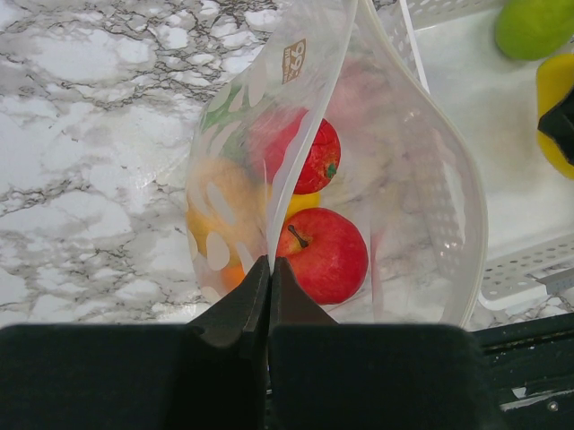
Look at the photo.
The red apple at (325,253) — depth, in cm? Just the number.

25.4

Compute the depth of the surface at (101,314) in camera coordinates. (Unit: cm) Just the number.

36.3

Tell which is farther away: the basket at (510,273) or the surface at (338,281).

basket at (510,273)

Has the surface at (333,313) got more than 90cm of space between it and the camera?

No

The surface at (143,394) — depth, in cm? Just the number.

2.9

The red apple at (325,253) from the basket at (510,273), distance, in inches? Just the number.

8.7

